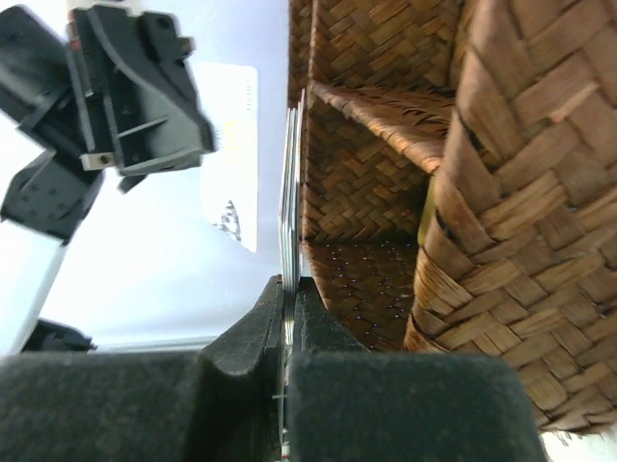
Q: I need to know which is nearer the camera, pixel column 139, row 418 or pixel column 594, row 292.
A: pixel column 139, row 418
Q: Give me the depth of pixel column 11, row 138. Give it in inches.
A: ~19.7 inches
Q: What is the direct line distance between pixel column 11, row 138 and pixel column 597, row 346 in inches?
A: ~25.4 inches
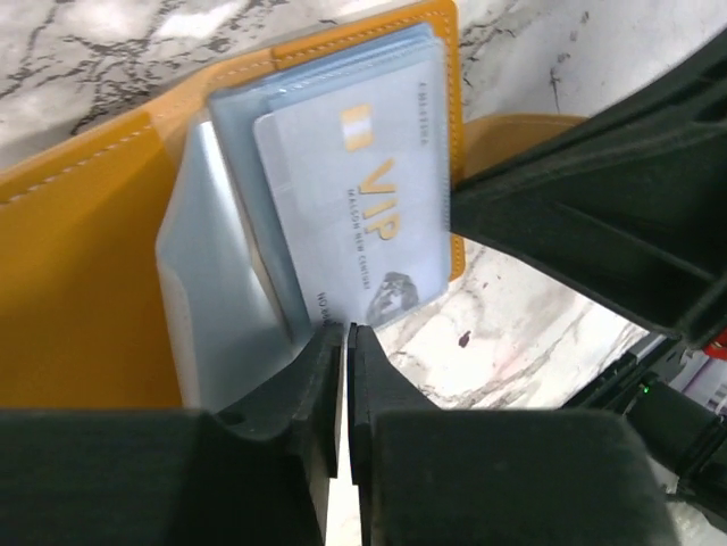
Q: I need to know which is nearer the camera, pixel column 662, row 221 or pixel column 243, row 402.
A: pixel column 243, row 402
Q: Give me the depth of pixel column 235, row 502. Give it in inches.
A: ~1.6 inches
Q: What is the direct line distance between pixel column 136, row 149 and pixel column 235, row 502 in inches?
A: ~3.3 inches
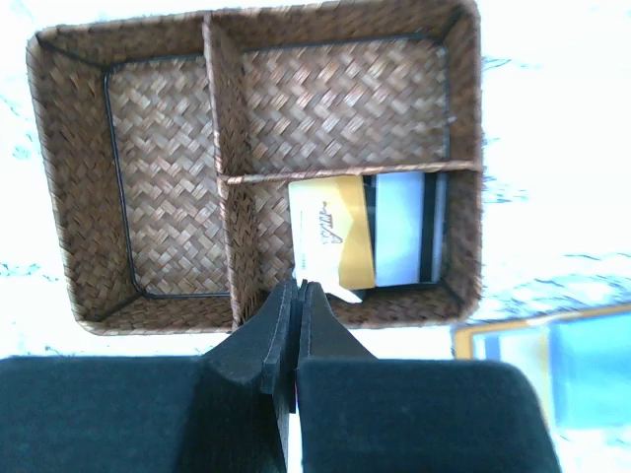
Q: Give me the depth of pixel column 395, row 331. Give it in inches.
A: ~12.6 inches
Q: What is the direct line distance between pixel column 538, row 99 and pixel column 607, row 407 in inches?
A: ~9.8 inches
